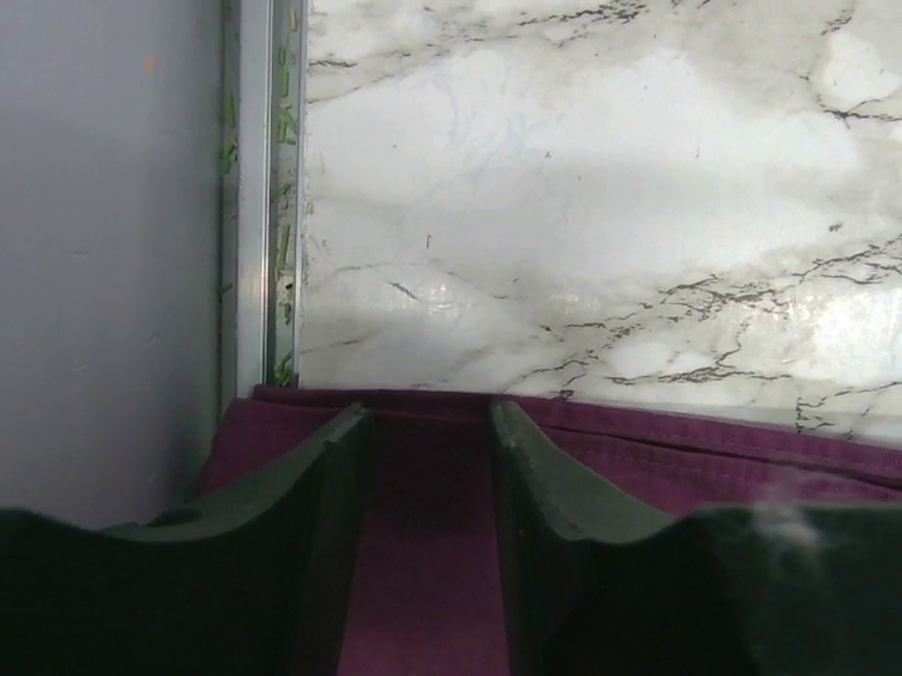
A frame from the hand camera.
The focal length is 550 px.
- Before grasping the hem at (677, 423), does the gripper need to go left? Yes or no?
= No
